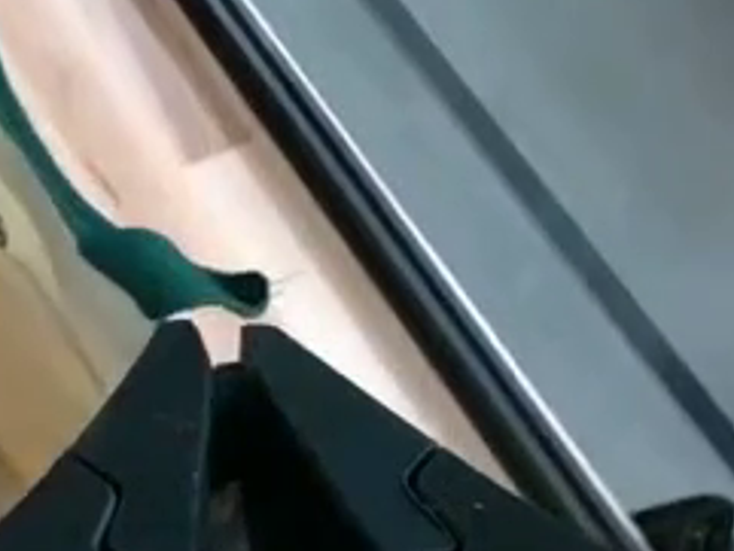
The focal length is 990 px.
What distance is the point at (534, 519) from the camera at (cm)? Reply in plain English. The z-distance from the camera to the point at (534, 519) is 7.1 cm.
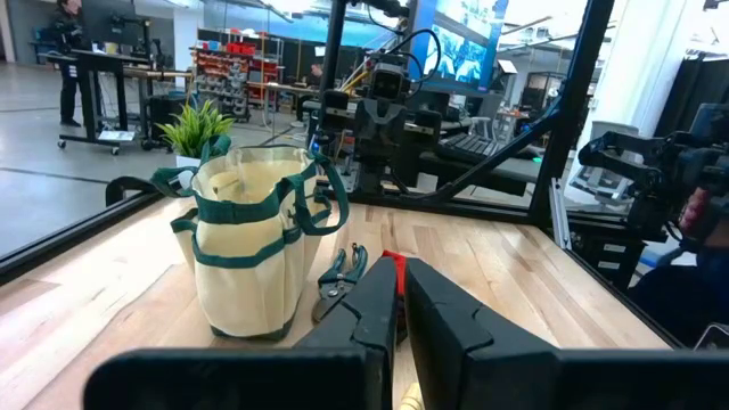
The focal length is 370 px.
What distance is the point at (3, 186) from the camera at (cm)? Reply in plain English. The z-distance from the camera to the point at (3, 186) is 204.3 cm.
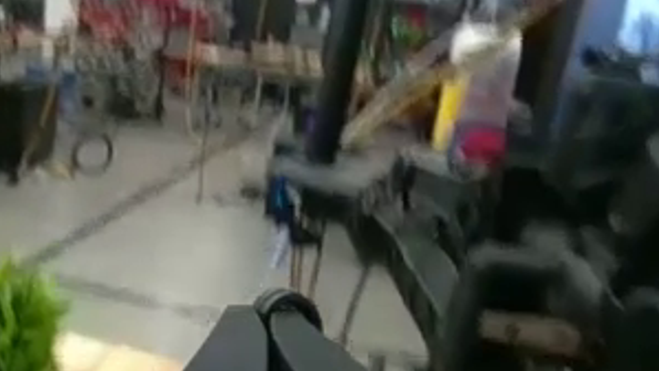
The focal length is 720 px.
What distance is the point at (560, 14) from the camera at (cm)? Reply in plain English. The z-distance from the camera to the point at (560, 14) is 74.6 cm.
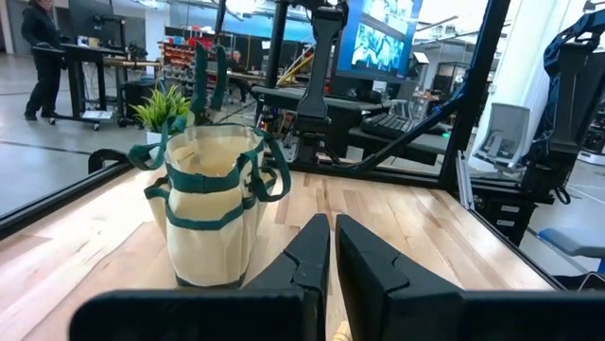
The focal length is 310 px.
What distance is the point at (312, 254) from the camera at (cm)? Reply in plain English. The z-distance from the camera to the point at (312, 254) is 7.4 cm.
